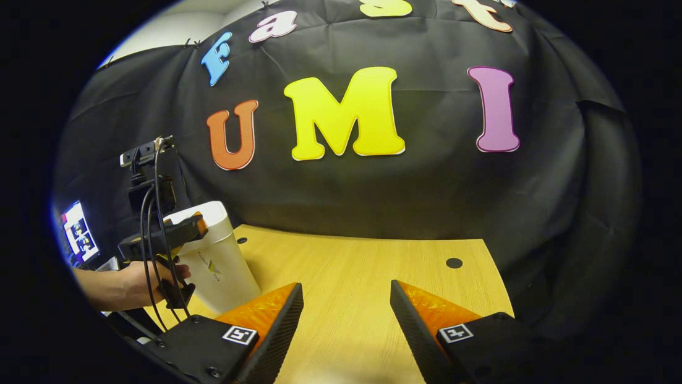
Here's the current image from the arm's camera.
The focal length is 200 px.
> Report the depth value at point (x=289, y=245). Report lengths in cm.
I'd estimate 71.0 cm.
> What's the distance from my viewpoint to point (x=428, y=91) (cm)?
Roughly 43.0 cm from the viewpoint.
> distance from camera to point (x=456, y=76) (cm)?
The camera is 38.8 cm from point (x=456, y=76).
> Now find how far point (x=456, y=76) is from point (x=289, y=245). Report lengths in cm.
About 84.8 cm, straight-line.
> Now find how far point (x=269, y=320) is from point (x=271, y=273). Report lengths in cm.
They're about 54.8 cm apart.
